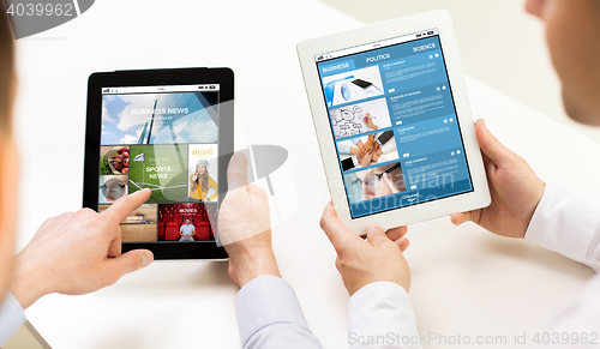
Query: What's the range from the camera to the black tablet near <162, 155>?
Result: 20.9 in
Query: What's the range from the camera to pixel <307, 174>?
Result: 23.0 in
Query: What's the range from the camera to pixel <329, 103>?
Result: 19.4 in
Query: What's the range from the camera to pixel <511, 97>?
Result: 24.7 in
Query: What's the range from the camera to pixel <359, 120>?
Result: 19.6 in
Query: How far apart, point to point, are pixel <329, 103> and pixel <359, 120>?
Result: 1.6 in
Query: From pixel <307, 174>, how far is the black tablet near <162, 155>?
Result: 7.5 in
